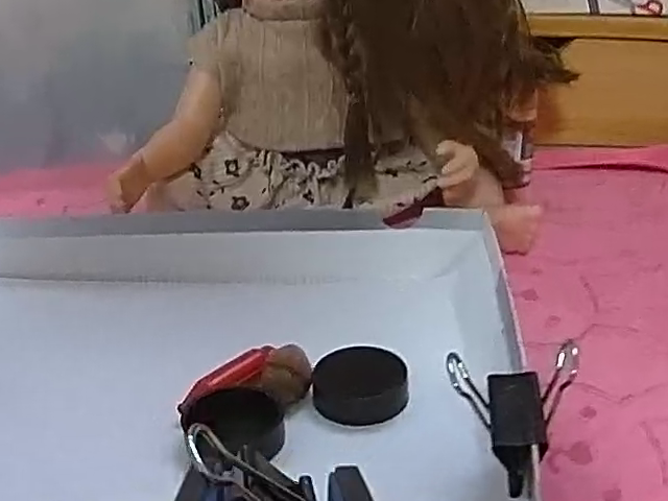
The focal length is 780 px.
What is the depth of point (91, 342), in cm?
32.1
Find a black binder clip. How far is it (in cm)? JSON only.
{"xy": [511, 408], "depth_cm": 20.9}
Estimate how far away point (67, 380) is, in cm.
29.8
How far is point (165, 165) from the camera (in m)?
0.401
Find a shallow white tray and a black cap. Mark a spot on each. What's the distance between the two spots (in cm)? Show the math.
Shallow white tray: pixel (65, 337), depth ≈ 32.5 cm
Black cap: pixel (361, 384), depth ≈ 26.2 cm
Difference in the image plane ≈ 12.0 cm
Depth difference = 32.5 - 26.2 = 6.3 cm
Total distance = √(difference in the image plane² + depth difference²) = √(12.0² + 6.3²) = 13.6 cm
